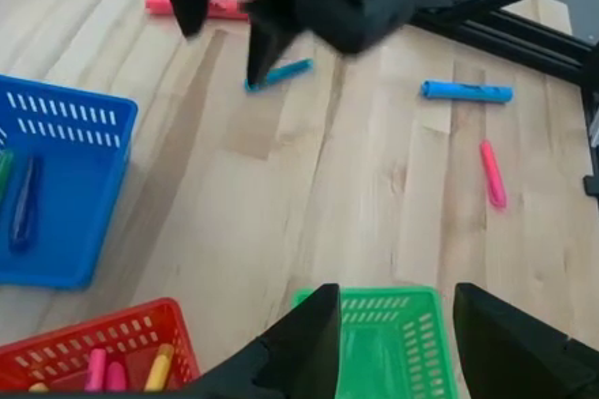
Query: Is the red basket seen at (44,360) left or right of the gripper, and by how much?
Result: left 20.7 centimetres
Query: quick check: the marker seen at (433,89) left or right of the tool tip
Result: right
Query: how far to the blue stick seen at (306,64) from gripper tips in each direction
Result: left 7.0 centimetres, then up 6.1 centimetres, then forward 41.8 centimetres
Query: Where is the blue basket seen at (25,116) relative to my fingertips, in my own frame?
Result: left 27.7 centimetres, then up 2.2 centimetres, then forward 25.8 centimetres
